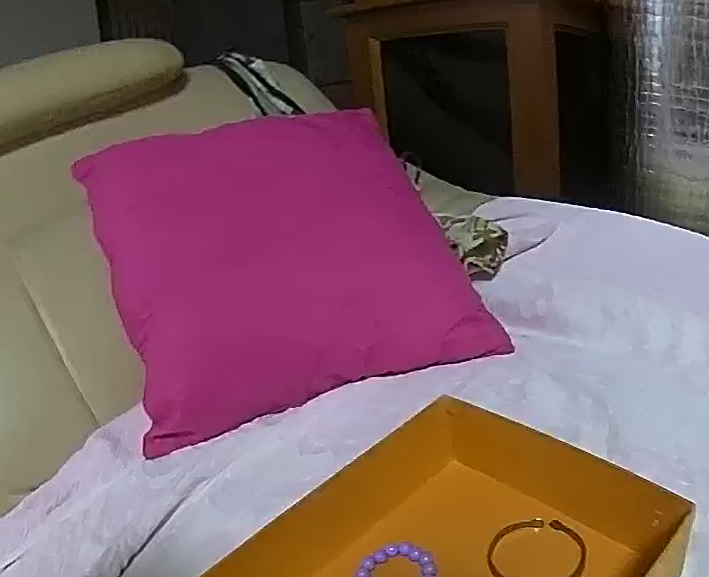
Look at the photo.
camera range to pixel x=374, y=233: 667mm
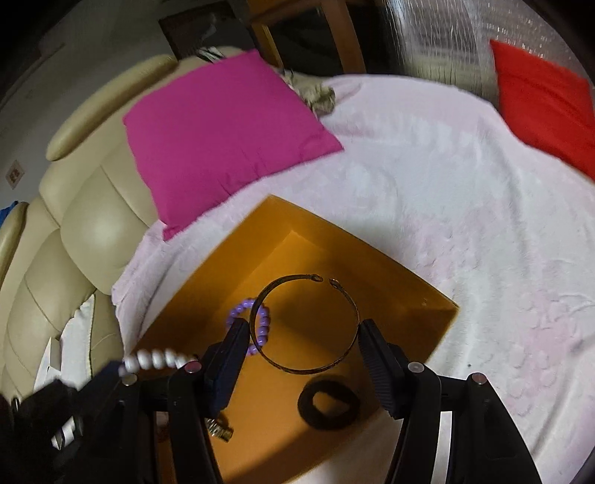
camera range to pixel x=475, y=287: 171mm
